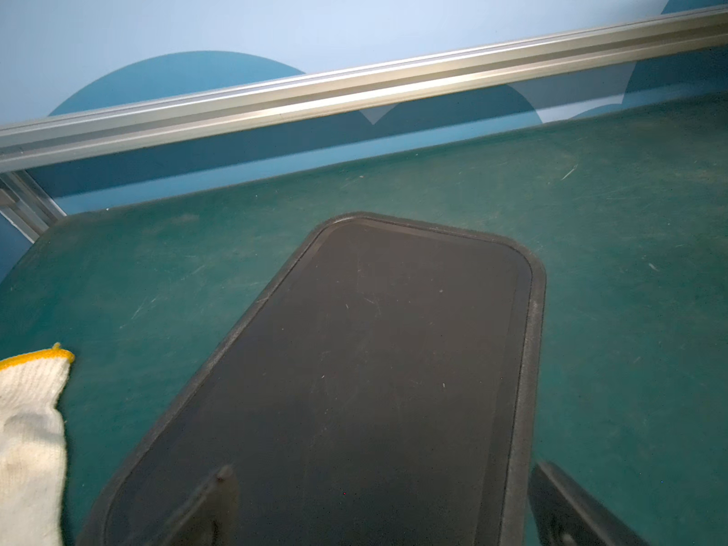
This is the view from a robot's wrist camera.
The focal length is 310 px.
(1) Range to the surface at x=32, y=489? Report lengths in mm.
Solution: 162 millimetres
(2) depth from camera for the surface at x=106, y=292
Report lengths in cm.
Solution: 26.4 centimetres
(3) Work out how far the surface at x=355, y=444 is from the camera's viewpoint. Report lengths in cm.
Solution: 15.7 centimetres
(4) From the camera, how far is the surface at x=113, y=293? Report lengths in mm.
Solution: 262 millimetres
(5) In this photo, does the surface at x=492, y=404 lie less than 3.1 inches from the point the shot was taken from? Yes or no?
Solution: No
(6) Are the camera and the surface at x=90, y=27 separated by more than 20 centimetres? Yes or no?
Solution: Yes
